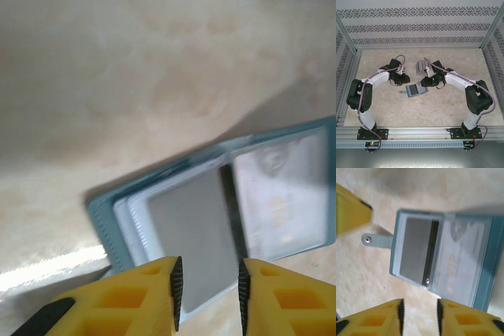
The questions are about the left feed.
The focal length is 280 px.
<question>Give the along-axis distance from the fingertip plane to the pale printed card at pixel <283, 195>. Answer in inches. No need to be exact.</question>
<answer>Still 3 in.</answer>
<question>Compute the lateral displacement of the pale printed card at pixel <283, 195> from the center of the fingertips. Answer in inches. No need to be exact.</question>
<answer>Just about 2 in to the right.</answer>
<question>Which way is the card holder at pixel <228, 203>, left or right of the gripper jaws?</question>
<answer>I'd say right.</answer>
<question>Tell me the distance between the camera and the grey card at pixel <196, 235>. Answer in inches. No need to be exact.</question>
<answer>6 in or so.</answer>
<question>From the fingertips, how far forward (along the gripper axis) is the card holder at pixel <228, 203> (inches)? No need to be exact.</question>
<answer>The card holder at pixel <228, 203>: 3 in.</answer>
